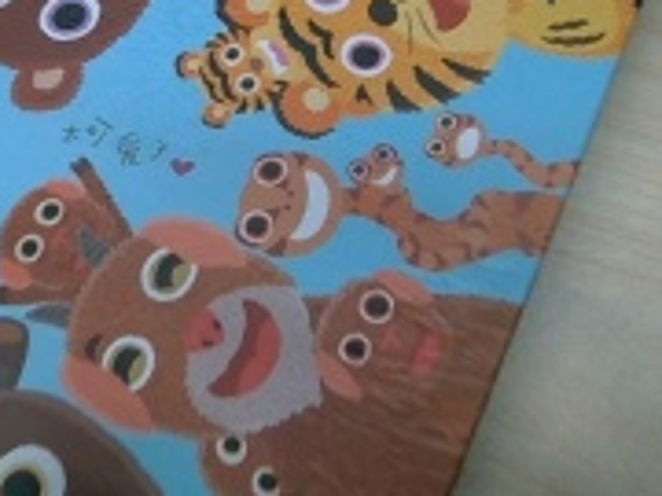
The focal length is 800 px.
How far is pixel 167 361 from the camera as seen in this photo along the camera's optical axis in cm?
11.5

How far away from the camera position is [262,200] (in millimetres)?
126

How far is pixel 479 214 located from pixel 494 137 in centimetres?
1.4

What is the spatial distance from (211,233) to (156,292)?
0.042ft

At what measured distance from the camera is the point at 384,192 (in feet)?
0.415

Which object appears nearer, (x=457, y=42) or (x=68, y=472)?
(x=68, y=472)

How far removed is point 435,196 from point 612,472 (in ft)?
0.154

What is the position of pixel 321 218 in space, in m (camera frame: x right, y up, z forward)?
(-0.002, 0.005, 0.125)

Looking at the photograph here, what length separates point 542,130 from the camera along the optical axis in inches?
5.16

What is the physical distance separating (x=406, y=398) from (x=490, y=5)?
0.229ft

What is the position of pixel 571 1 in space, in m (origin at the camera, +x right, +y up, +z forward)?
(0.039, 0.041, 0.141)

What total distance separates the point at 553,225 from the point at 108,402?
71 mm

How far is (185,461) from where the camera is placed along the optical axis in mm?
109

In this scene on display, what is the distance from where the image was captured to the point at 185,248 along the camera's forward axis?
4.82 inches

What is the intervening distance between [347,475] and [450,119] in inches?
2.31

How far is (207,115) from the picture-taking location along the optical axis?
133 millimetres

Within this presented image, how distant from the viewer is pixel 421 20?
140mm

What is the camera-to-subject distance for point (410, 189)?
0.127 meters

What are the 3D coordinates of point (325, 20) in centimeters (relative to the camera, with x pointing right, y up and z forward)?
(-0.1, 4.0, 14.1)
